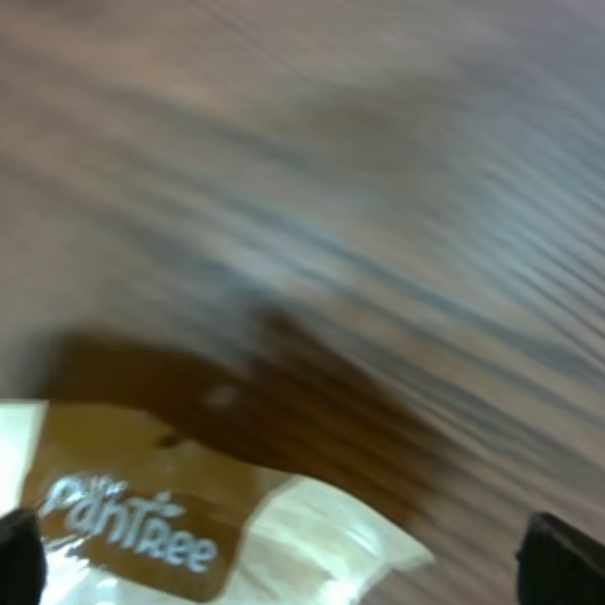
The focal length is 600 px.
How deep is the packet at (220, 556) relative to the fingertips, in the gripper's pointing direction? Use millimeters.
Something like 48 mm.
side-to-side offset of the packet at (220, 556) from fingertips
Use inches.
Around 0.6 in left.
